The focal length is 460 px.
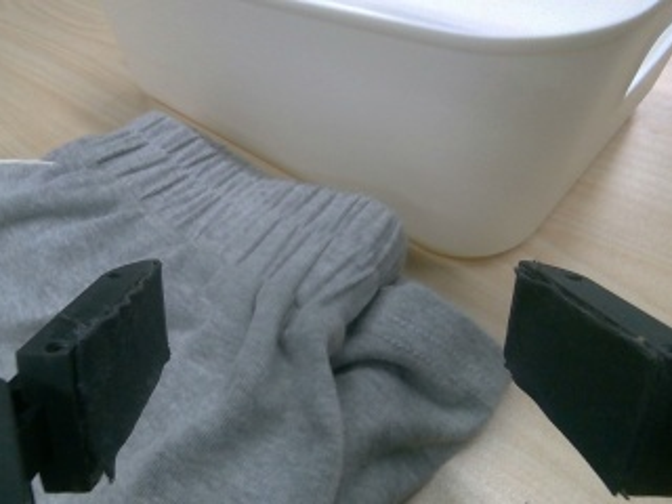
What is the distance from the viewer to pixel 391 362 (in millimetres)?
133

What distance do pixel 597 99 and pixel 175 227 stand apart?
138 mm

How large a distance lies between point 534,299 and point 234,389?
75mm

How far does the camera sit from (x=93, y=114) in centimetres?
27.4

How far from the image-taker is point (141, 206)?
0.538 feet

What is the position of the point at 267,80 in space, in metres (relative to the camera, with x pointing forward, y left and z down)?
(0.177, 0.027, -0.067)

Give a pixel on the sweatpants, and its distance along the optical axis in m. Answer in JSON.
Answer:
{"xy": [269, 274], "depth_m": 0.138}

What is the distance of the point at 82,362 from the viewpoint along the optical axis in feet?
0.198

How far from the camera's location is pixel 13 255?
158 millimetres

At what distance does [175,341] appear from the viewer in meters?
0.139

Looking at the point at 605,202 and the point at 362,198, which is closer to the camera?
the point at 362,198

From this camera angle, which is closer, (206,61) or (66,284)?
(66,284)

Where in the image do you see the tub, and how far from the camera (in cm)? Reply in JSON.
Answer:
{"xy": [395, 127], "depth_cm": 15.0}

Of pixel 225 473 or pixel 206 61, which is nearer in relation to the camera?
pixel 225 473

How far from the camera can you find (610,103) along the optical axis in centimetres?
15.1

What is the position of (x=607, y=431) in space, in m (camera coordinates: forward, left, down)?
(0.074, -0.041, 0.028)

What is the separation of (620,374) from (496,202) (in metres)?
0.095

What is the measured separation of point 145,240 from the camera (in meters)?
0.157

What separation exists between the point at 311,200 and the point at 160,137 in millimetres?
78
